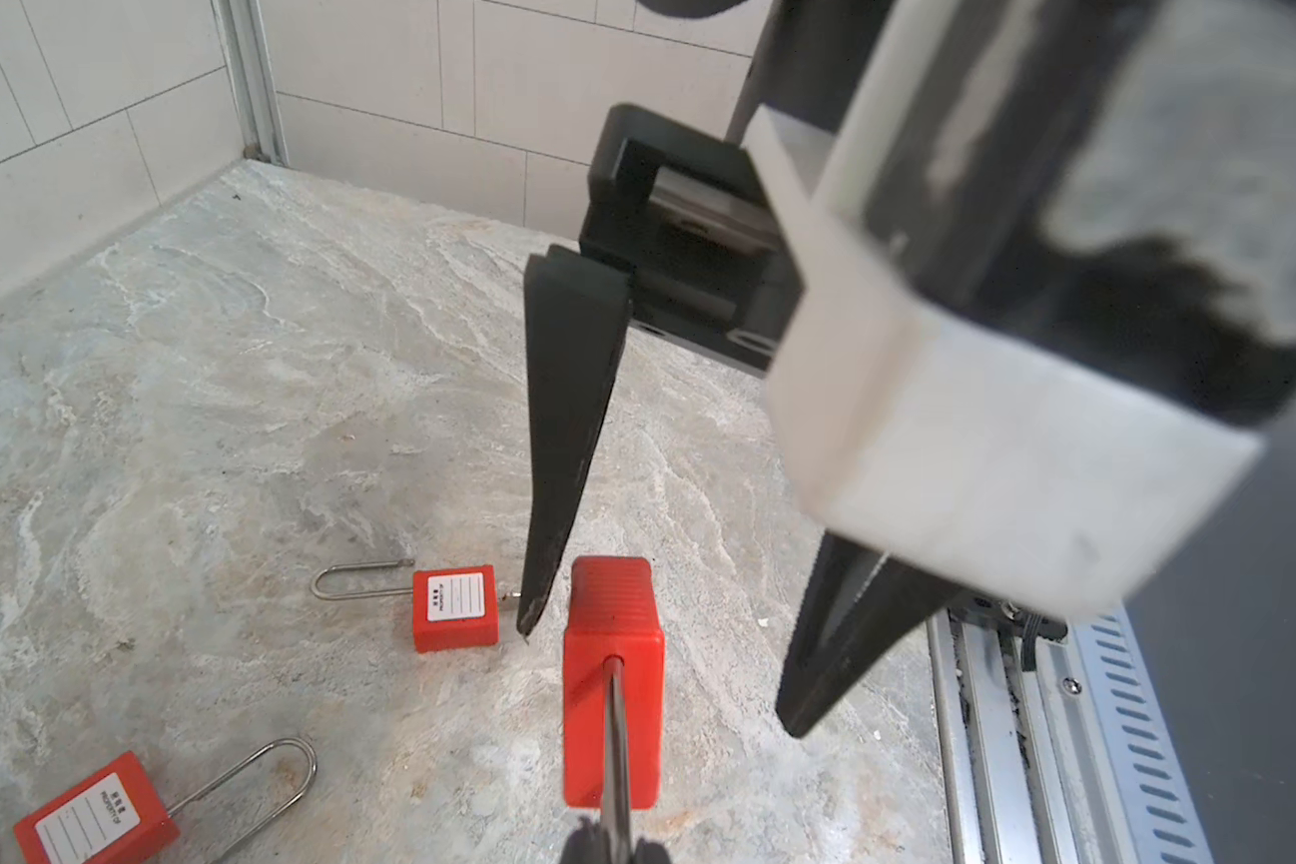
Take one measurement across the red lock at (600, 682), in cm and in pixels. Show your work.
Physical size: about 2.0 cm
Opposite edges: (563, 682), (663, 682)
Size in the image = 663 - 563 = 100 px
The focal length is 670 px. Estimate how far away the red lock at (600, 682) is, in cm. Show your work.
Depth = focal length * physical size / size in the image = 670 * 2.0 / 100 = 13.4 cm
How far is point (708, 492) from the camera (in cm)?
47.9
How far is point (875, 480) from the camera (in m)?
0.058
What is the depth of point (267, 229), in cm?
64.9
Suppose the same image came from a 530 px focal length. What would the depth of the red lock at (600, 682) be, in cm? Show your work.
Depth = focal length * physical size / size in the image = 530 * 2.0 / 100 = 10.6 cm
